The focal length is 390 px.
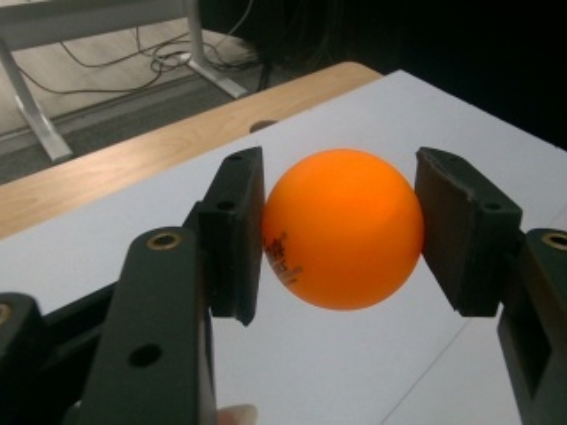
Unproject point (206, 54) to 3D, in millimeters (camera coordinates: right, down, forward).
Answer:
(-416, -868, 2140)

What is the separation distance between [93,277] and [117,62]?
2.06 m

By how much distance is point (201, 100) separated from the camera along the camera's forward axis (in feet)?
6.04

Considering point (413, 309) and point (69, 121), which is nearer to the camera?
point (413, 309)

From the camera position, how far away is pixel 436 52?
1285mm

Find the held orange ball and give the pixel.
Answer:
(342, 229)

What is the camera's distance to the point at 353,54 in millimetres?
1563

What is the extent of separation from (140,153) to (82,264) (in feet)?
0.59

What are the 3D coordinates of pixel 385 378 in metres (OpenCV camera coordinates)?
(0.069, 0.112, 0.254)

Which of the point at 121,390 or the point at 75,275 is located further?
the point at 75,275

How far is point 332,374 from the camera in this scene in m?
0.26

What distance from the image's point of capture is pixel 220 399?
0.797ft

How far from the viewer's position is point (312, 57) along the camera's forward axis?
157.3 cm

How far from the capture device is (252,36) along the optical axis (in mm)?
1897

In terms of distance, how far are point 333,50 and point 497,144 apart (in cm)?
119.8

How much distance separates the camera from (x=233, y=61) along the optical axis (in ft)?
6.96

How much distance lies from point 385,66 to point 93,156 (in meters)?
1.31
